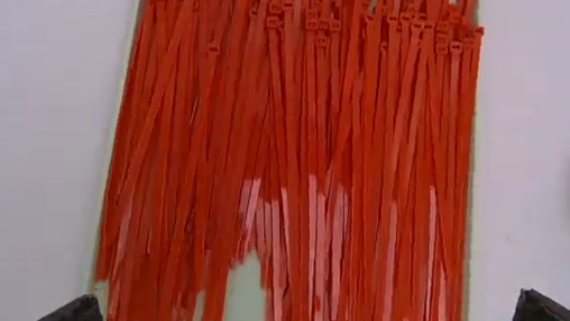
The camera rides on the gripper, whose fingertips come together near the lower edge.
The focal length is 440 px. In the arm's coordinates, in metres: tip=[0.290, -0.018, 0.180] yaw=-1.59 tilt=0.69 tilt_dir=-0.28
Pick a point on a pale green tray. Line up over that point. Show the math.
Pale green tray: at (231, 311)
Spot straight below the gripper: (246, 271)
Gap right in the picture ~ -0.009 m
Gap up in the picture ~ -0.026 m
Picture right, in the arm's axes = (cos(yaw), sin(yaw)) = (cos(-1.59), sin(-1.59)) = (-0.019, -1.000)
Picture up, in the arm's axes = (-sin(yaw), cos(yaw)) = (1.000, -0.019)
Move = gap right * picture right + gap up * picture up = -0.009 * (-0.019, -1.000) + (-0.026) * (1.000, -0.019) = (-0.026, 0.009) m
New position = tip + move = (0.290, -0.018) + (-0.026, 0.009) = (0.264, -0.009) m
Length of the move = sqrt((-0.026)**2 + 0.009**2) = 0.028 m
Lined up before the move (within 0.02 m)? 0.028 >= 0.02, so no
